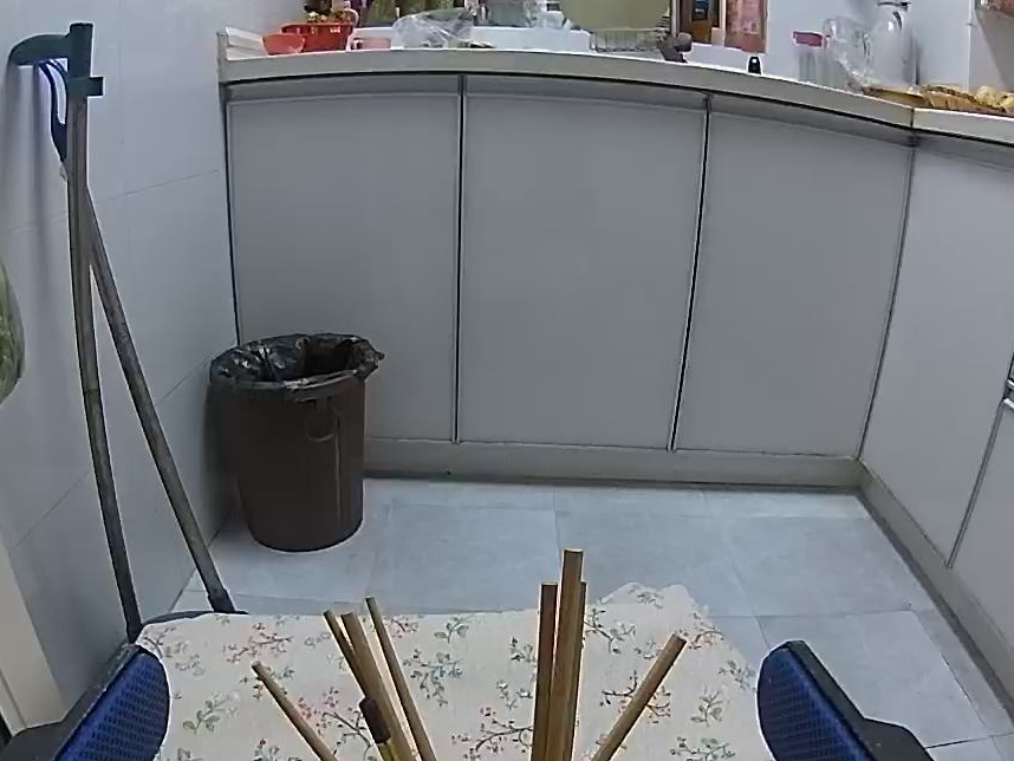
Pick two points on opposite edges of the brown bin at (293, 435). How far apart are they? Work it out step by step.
Real span ≈ 37.5 cm
Edges: (277, 551), (299, 334)
Span in pixels = √((299 − 277)² + (551 − 334)²) = 218 px
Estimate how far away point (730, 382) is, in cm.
128.1
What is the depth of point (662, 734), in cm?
50.0
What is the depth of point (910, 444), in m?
1.136
